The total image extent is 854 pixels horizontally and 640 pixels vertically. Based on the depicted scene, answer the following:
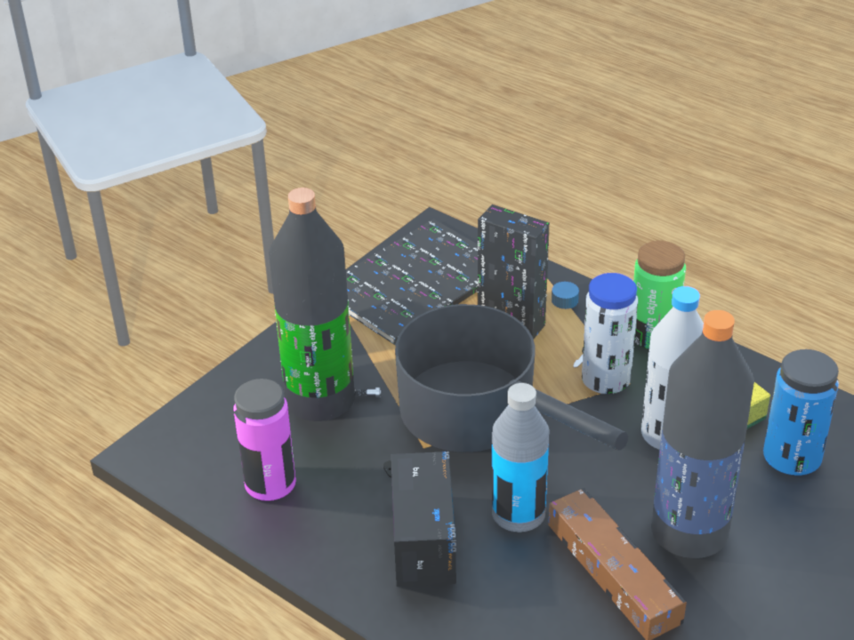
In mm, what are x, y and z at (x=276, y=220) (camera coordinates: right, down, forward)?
(-386, -256, 3721)

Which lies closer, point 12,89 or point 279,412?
point 279,412

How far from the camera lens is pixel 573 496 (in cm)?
165.0

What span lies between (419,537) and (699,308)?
6.509 ft

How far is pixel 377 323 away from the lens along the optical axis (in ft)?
6.343

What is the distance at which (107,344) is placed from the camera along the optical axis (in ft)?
11.017

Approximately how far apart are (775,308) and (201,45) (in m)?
1.822

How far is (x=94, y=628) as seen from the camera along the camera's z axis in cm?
272.8

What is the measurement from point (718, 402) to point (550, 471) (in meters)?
0.313

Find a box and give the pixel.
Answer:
(423,519)

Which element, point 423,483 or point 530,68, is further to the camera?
point 530,68

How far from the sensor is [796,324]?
11.023 feet

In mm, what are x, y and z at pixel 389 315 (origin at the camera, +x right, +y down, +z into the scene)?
(-51, -7, 1946)

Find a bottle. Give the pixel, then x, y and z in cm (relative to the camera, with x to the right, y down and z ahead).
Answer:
(702,442), at (28.6, 12.7, 151.0)

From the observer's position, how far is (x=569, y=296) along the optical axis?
6.417ft

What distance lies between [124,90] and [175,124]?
0.207 m

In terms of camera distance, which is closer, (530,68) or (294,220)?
(294,220)

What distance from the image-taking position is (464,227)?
2.115 meters

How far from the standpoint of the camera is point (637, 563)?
157.3 cm
